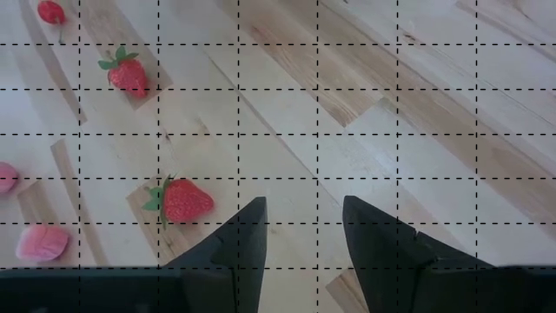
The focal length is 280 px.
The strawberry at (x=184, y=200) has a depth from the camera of 20.4 cm.
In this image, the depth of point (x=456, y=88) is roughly 22.3 cm.
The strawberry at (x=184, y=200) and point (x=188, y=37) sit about 18.2 cm from each other.
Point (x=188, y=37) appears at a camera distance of 29.4 cm.
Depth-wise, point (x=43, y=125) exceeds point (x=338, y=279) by 9.7 cm.
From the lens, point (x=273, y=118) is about 24.1 cm away.
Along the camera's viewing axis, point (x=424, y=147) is 21.0 cm out.
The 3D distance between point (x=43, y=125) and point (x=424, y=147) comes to 35.9 cm.
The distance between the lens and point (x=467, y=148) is 20.4 cm.
